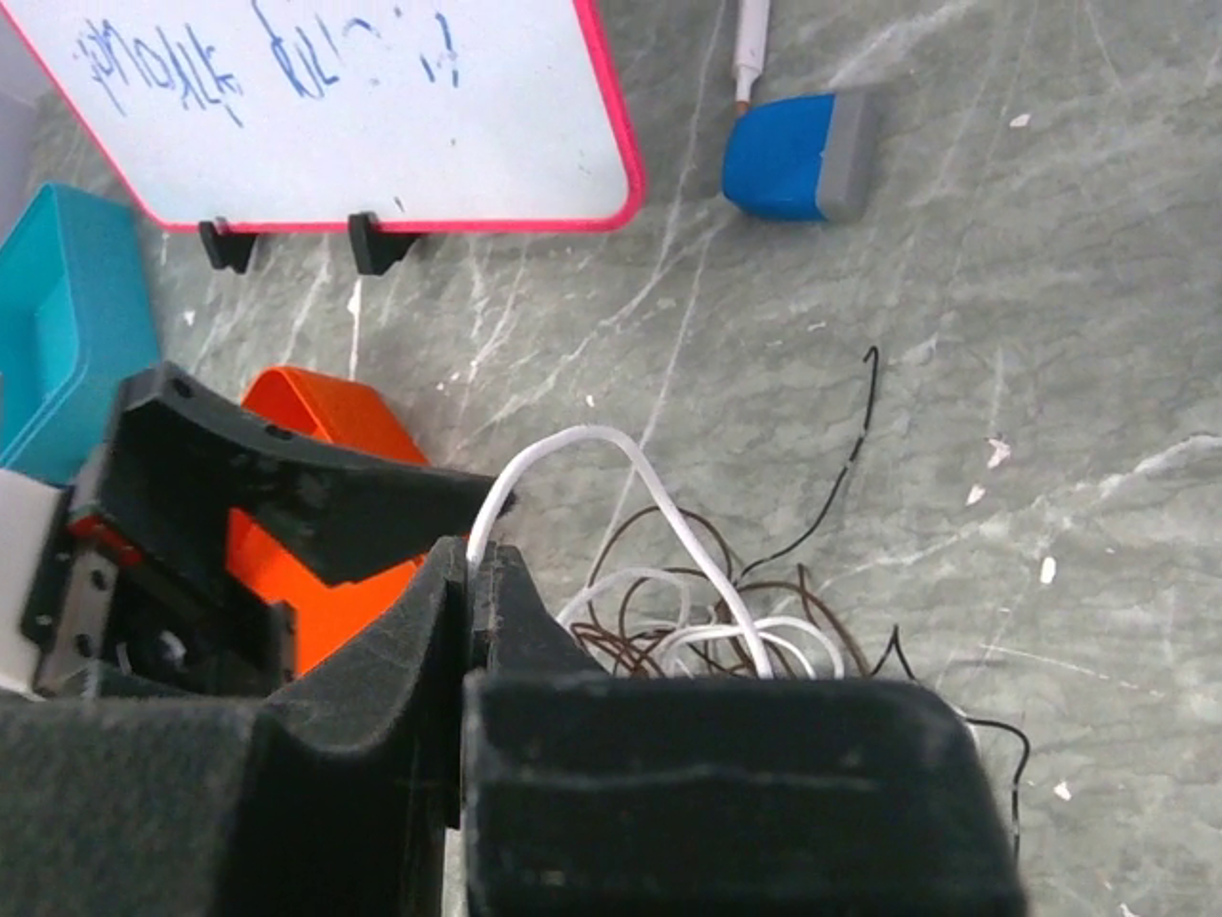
(1) Which side of centre would the blue eraser appear on in a copy of this photo wrongly mirrored left-to-right once, left or right?
A) right
B) left
Solution: B)
(2) Someone facing the camera is told to glance toward the blue eraser. With 12 o'clock straight ahead, should they glance nearer 3 o'clock or 9 o'clock?
A) 9 o'clock
B) 3 o'clock
Solution: A)
